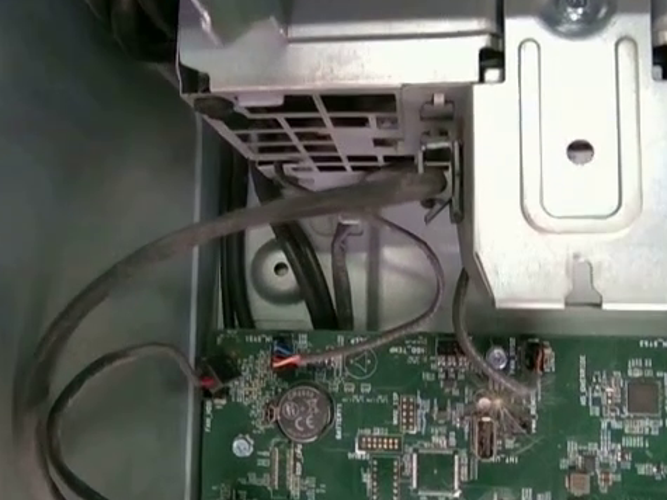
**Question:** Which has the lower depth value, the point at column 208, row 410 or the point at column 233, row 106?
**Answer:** the point at column 233, row 106

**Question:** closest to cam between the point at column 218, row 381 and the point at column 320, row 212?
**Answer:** the point at column 320, row 212

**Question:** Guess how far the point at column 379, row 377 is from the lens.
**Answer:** 20.5 cm

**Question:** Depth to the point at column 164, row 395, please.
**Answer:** 18.8 cm

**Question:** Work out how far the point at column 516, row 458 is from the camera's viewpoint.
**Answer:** 19.5 cm

